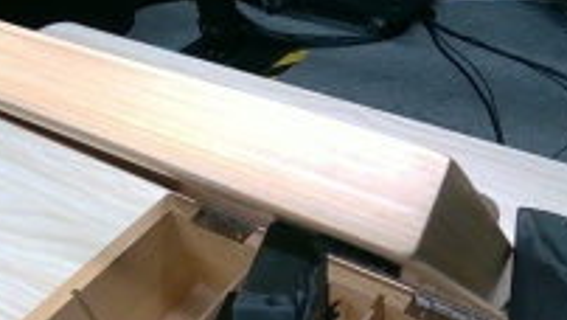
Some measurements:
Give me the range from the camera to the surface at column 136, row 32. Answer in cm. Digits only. 190.9
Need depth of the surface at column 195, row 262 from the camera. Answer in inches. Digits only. 14.8
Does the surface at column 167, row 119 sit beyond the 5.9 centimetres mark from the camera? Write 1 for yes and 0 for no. 1
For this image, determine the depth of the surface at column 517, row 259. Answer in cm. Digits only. 9.0
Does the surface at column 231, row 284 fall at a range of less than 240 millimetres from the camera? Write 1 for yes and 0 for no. 0
